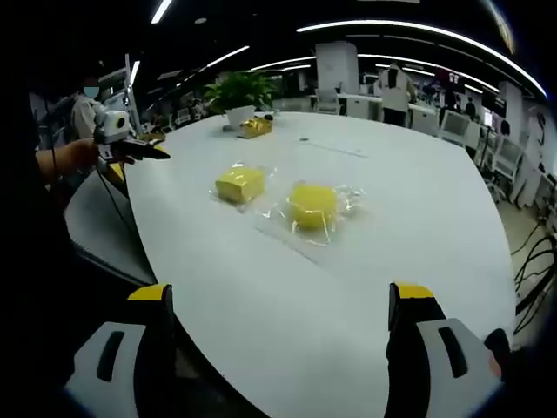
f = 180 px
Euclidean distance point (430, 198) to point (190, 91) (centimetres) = 599.5
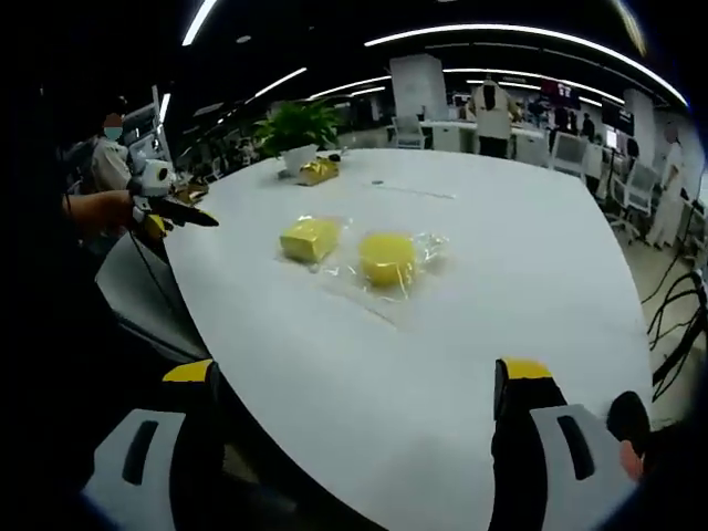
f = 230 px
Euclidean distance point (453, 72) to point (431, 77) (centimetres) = 76.9
